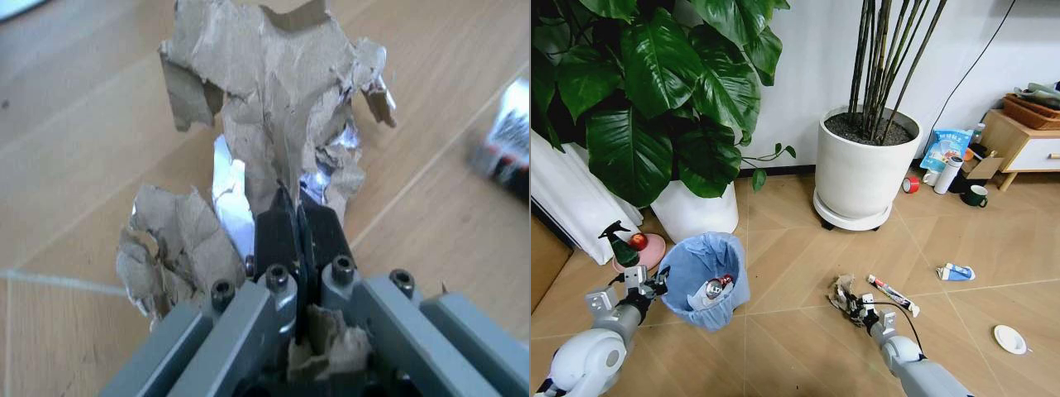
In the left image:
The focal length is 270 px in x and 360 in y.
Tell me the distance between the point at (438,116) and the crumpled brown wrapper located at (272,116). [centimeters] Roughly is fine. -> ~12 centimeters
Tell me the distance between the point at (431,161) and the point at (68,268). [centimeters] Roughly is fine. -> ~24 centimeters
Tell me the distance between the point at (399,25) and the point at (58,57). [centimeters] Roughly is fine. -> ~42 centimeters
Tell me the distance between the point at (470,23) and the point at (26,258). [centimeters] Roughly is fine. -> ~38 centimeters
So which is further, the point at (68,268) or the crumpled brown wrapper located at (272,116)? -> the point at (68,268)
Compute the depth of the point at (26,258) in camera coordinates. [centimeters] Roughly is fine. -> ~19 centimeters
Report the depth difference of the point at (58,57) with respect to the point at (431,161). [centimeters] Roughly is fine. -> ~20 centimeters
